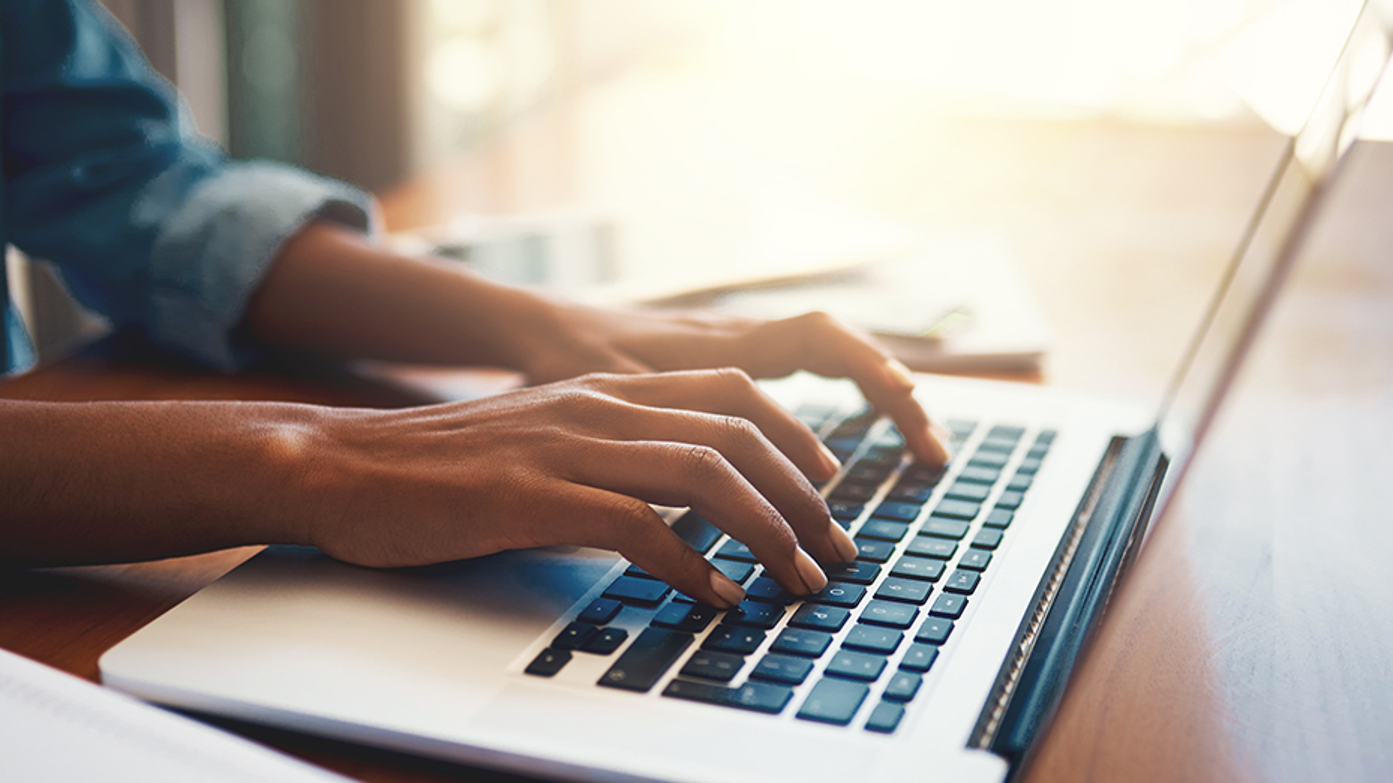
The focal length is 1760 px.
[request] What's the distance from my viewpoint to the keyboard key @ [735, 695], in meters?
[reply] The depth is 0.474 meters.
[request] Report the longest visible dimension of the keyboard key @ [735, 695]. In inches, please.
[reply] About 1.3 inches, I think.
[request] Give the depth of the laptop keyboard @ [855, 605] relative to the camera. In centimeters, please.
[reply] About 52.7 centimeters from the camera.
